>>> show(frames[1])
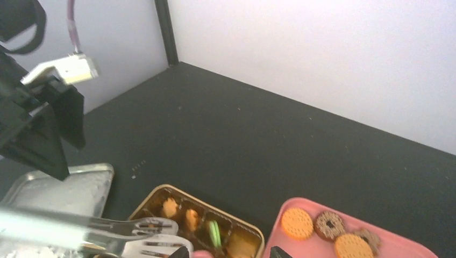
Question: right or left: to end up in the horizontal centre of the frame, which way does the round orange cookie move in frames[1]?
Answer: left

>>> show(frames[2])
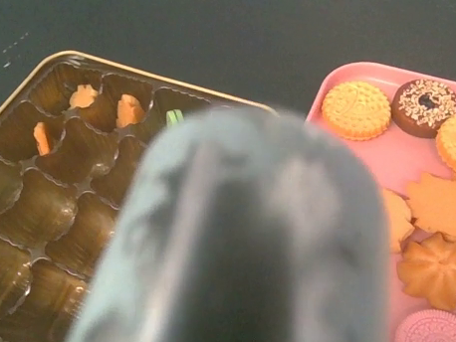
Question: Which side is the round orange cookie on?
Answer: right

